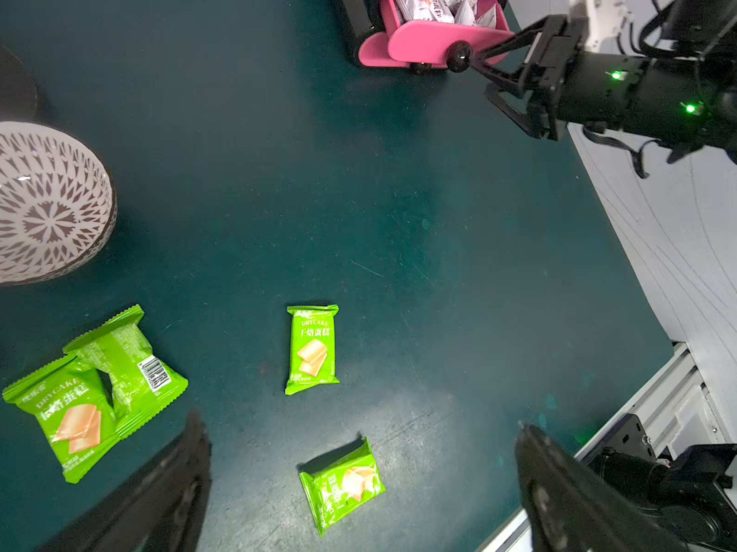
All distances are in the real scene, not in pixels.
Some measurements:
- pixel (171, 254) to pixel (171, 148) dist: 103 mm
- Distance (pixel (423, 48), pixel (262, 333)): 341 mm
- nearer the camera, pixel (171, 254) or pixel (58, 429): pixel (58, 429)
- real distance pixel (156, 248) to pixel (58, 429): 144 mm
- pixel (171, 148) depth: 305 mm
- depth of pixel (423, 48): 346 mm
